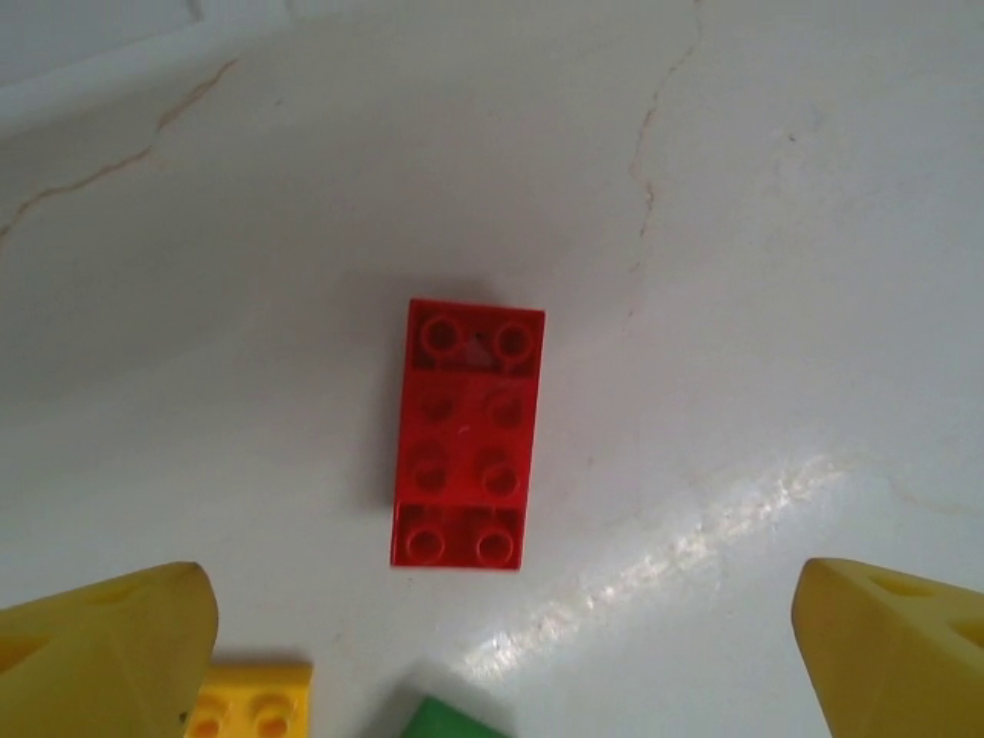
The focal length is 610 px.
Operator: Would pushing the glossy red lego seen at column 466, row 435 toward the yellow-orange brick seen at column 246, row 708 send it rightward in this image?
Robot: no
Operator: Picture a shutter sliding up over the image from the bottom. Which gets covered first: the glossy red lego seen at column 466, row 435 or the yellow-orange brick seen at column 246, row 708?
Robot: the yellow-orange brick
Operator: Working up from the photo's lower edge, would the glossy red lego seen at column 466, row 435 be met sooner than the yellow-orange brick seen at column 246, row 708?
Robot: no
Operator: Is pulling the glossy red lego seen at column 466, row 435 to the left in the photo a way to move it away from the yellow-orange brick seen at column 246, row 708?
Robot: no
